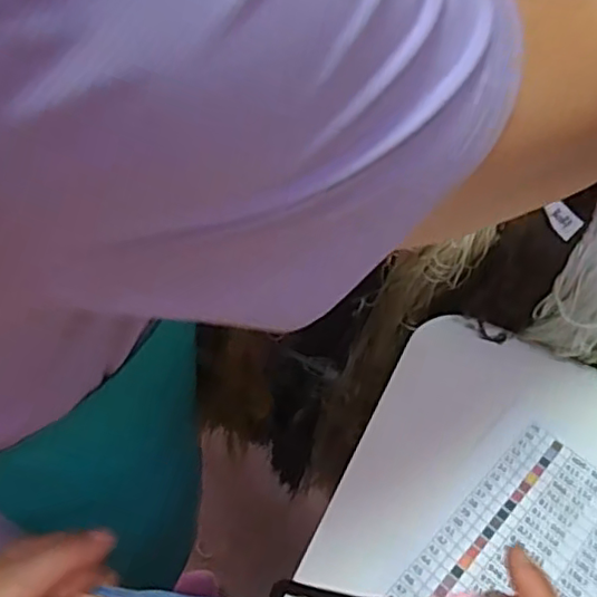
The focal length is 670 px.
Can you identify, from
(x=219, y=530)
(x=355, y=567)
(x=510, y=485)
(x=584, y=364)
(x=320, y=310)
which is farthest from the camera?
(x=219, y=530)

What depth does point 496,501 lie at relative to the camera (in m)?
0.46

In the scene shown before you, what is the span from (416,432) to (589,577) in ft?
0.46

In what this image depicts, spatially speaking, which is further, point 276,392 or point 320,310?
point 276,392

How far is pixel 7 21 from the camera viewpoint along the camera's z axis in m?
0.11

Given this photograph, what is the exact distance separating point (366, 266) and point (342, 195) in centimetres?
4.1

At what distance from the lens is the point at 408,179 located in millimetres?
199

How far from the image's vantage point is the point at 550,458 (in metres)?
0.48

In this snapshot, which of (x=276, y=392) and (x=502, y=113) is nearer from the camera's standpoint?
(x=502, y=113)

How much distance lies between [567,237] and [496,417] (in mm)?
138

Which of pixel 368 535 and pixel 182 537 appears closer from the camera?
pixel 368 535

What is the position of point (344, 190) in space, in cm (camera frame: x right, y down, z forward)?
(1.2, -3.0, 18.6)

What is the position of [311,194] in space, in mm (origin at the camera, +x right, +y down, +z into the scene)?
(3, -27, 176)

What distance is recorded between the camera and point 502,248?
0.49 m

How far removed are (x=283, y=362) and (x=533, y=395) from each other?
270mm

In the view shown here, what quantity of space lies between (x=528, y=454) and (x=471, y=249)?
152mm

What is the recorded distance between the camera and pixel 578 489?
1.548 ft

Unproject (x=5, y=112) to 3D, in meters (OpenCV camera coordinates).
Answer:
(-0.053, -0.033, 0.118)

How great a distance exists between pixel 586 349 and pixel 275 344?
286 millimetres

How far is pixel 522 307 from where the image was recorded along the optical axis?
504 millimetres

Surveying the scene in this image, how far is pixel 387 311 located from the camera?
0.59 meters

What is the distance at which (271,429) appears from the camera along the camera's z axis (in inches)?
31.25

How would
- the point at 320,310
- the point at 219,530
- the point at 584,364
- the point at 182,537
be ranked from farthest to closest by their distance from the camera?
the point at 219,530
the point at 182,537
the point at 584,364
the point at 320,310
